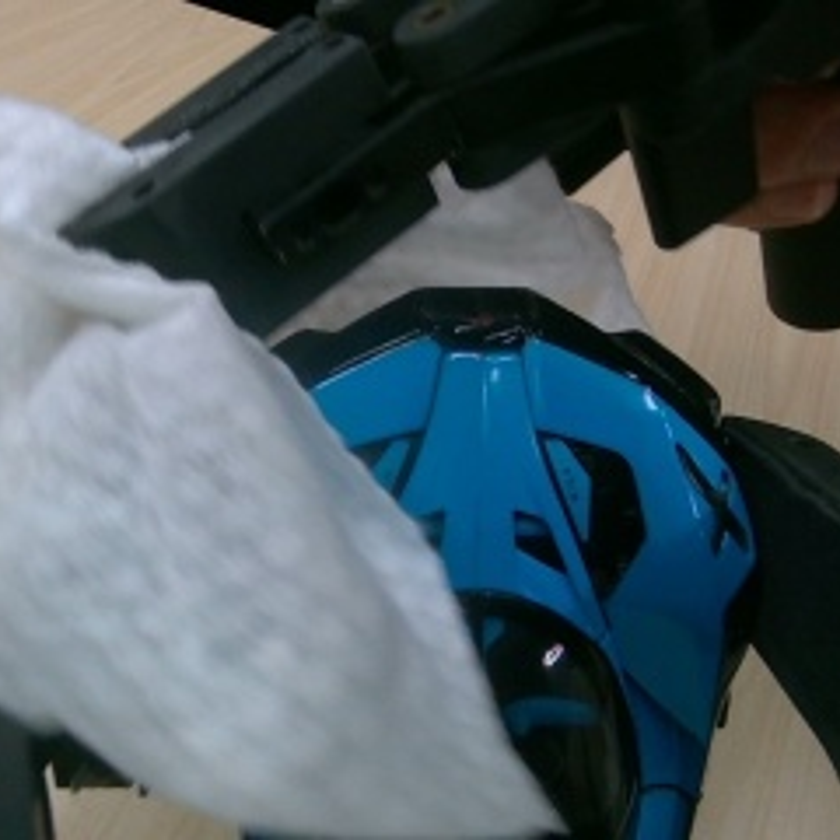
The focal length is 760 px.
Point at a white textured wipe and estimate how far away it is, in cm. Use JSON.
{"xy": [33, 575], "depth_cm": 6.6}
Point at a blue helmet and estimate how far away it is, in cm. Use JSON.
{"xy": [533, 425], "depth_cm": 8.9}
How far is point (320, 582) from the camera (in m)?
0.07
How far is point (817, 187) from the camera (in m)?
0.11
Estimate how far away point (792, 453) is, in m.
0.10
